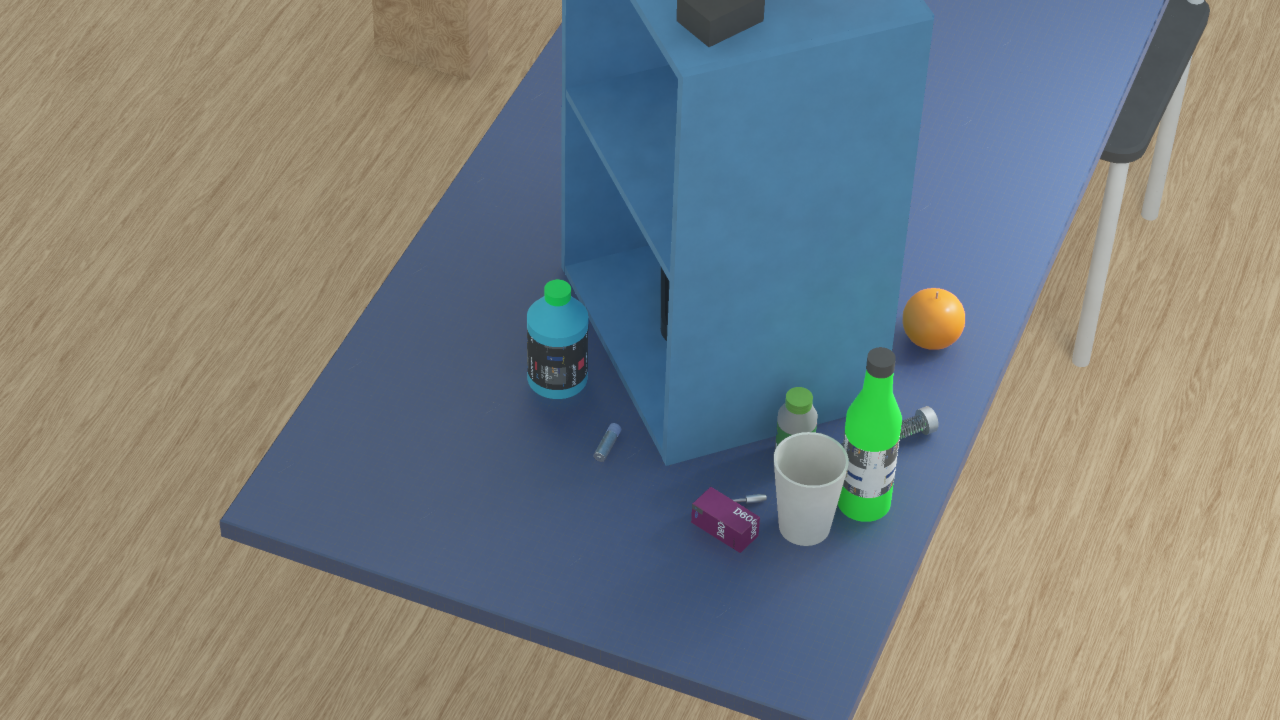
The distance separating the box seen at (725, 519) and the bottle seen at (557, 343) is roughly 1 foot.
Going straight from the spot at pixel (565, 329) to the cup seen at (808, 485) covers 1 foot.
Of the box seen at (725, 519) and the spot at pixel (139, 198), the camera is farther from the spot at pixel (139, 198).
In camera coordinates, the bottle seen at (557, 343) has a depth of 10 feet.
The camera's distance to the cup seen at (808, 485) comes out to 10 feet.
